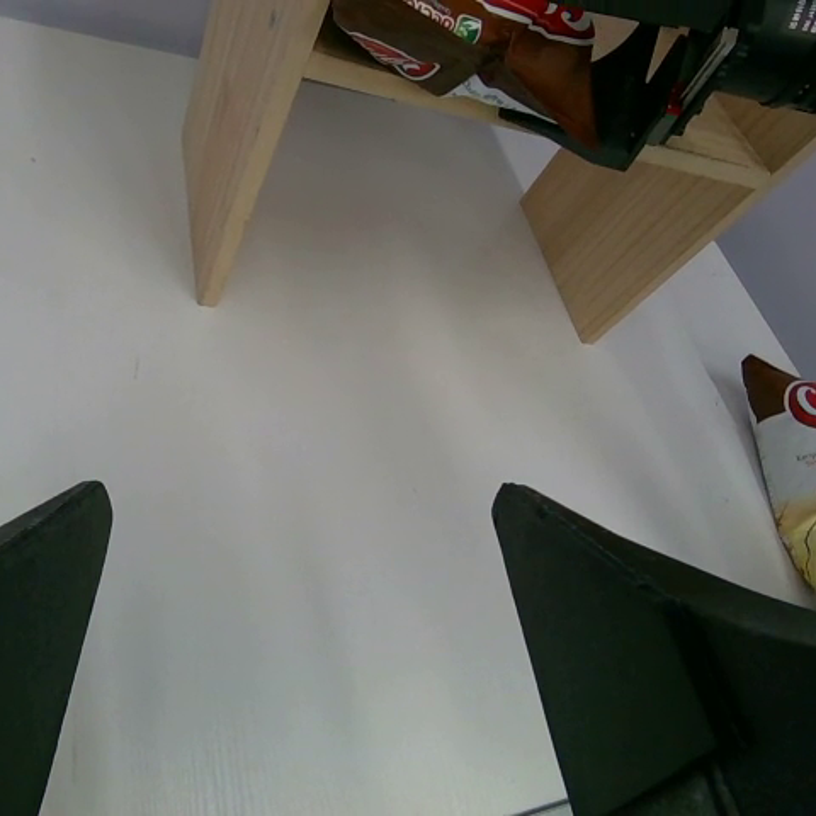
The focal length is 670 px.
find the forward offset of the shelf leg at column 257, row 43 from the fingertips along the gripper's axis
In centimeters, please. Digits only.
33.8
Is the shelf leg at column 257, row 43 on the gripper's line, within 3.4 cm?
no
